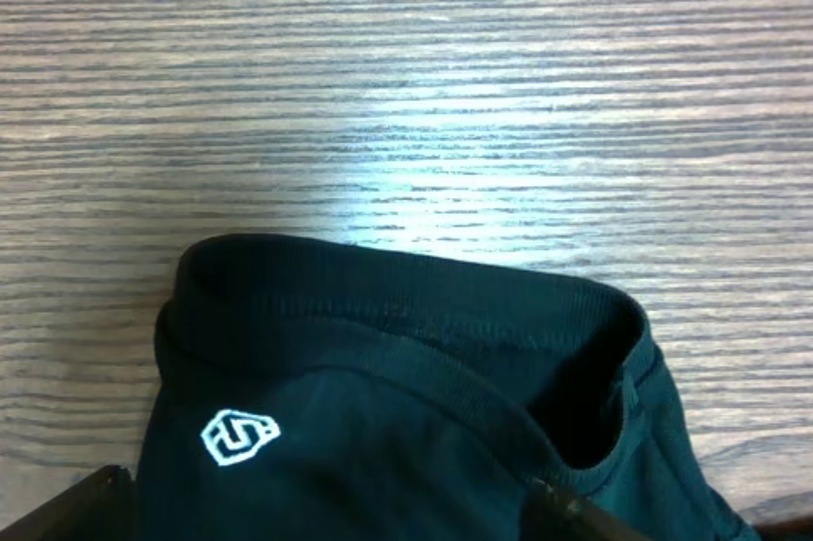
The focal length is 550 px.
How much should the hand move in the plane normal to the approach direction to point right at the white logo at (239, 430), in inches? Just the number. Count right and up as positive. [-0.9, -0.8]
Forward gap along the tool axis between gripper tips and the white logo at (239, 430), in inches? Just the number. 1.7
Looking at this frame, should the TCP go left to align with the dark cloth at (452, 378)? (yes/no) no
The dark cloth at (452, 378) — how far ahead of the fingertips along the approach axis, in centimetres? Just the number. 5.2
